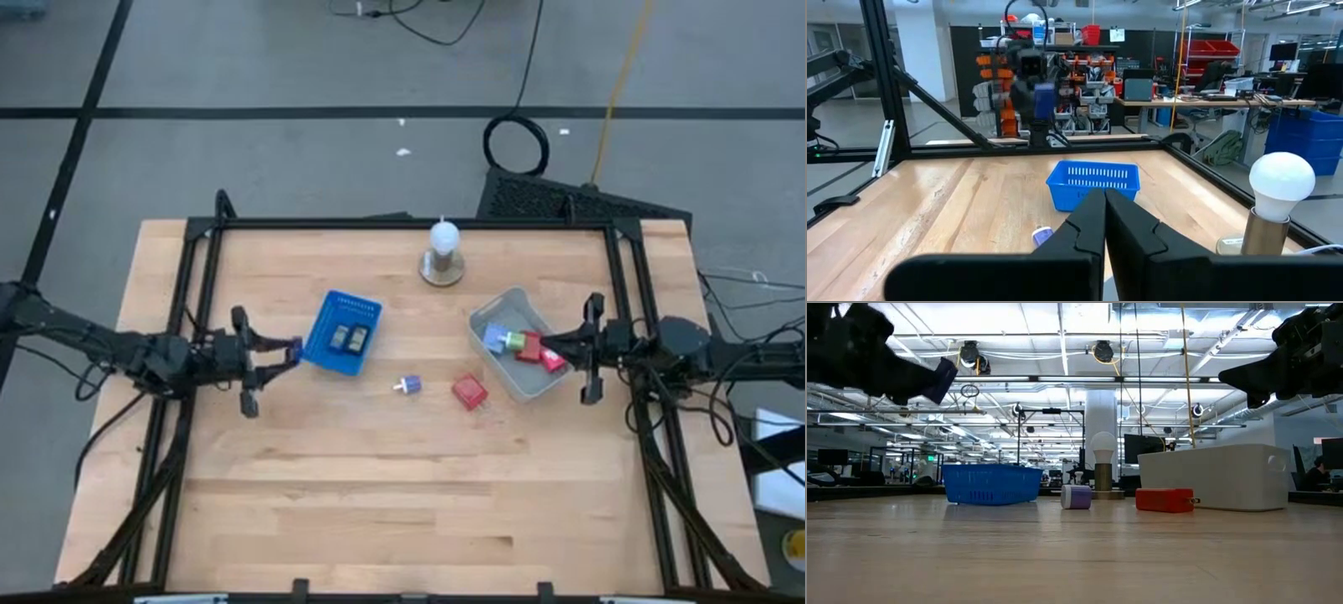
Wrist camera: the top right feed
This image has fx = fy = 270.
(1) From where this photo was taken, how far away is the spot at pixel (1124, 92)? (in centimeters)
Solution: The depth is 223.2cm.
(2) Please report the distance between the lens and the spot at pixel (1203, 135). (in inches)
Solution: 136.5in.
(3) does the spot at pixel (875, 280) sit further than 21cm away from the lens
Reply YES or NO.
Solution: YES
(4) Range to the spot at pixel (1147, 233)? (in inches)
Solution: Looks like 2.6in.
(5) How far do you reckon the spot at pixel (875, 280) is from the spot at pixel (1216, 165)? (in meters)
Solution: Around 2.948m, point to point.
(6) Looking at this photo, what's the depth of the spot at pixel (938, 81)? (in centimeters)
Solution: Depth: 441.1cm.
